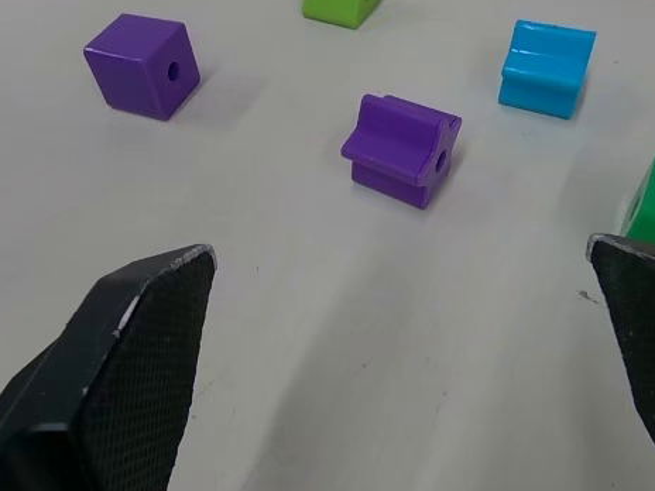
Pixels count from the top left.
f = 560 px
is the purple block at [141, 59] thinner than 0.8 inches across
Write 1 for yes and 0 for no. 0
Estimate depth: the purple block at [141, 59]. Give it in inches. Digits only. 7.8
